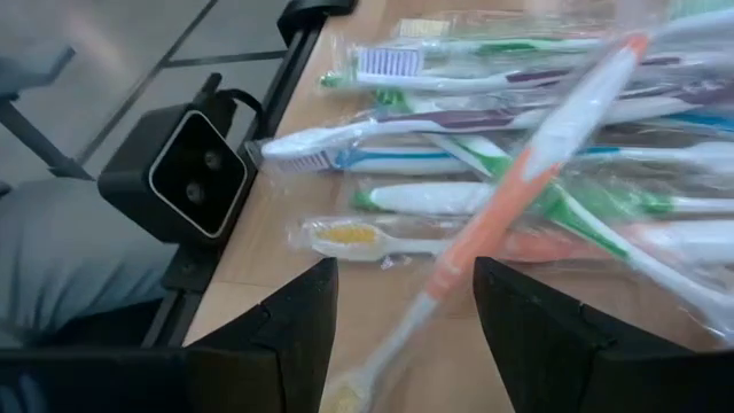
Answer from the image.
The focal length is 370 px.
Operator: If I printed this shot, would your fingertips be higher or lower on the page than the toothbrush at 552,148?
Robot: lower
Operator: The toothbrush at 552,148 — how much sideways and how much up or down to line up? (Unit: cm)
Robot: right 5.0, then up 3.1
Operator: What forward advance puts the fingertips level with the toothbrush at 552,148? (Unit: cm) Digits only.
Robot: 2.5
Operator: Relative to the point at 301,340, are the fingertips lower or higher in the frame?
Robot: higher
